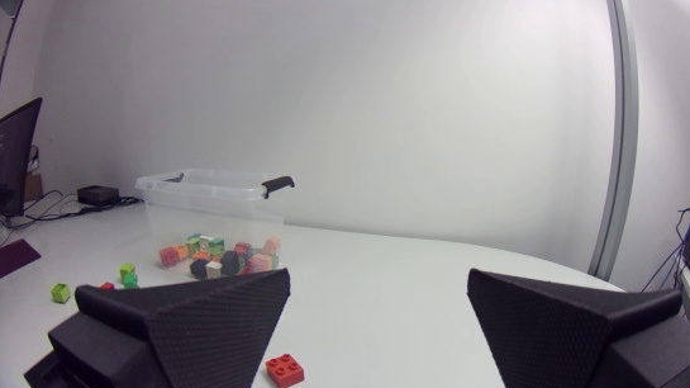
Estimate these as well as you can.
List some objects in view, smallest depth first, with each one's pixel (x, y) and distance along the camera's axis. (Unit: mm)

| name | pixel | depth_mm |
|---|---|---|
| clear plastic storage box | [204, 223] | 397 |
| red toy brick | [169, 256] | 426 |
| orange toy block | [271, 246] | 499 |

